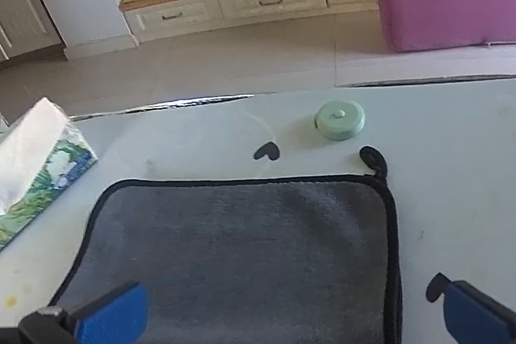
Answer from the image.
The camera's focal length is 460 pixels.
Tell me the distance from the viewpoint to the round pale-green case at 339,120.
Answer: About 47.2cm
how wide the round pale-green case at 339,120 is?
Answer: About 5.3cm
